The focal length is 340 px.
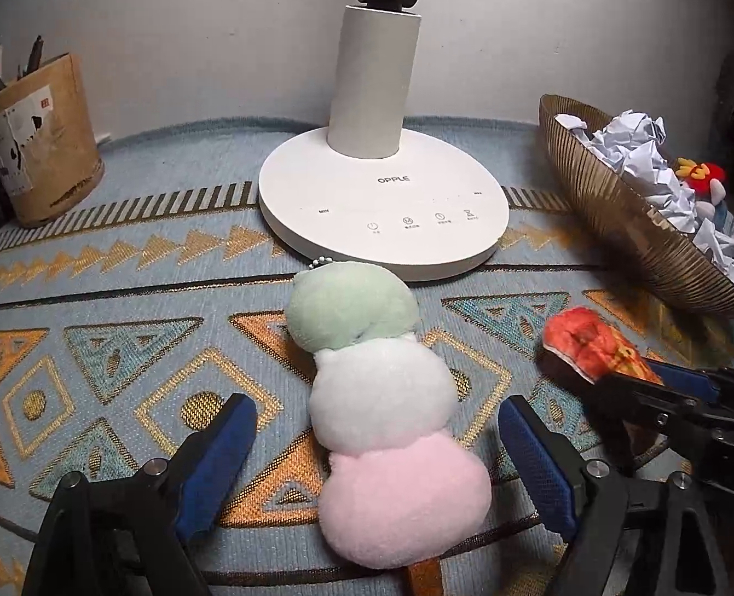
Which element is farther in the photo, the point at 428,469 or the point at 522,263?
the point at 522,263

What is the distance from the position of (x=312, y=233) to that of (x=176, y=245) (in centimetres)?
8.2

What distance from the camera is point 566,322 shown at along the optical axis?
13.4cm

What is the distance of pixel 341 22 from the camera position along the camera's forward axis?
0.634 feet

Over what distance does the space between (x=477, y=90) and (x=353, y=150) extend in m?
0.150

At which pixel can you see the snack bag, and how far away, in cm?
(593, 346), 12.4 cm

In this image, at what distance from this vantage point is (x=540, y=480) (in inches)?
2.95

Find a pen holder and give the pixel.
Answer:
(40,143)

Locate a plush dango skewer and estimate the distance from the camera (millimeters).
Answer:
(379, 406), 98 millimeters

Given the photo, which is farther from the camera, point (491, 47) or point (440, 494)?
point (491, 47)

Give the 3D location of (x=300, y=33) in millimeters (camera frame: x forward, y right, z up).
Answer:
(196, -52, 203)

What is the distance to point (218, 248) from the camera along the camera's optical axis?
169mm

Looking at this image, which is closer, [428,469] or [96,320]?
[428,469]

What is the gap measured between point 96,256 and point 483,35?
1.090ft

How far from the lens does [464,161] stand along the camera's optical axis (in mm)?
225

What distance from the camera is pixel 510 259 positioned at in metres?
0.190

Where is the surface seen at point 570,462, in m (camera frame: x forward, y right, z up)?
(0.069, 0.053, -0.043)

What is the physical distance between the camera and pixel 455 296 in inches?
6.55

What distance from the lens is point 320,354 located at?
0.114 meters

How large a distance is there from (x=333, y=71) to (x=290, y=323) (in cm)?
21.9
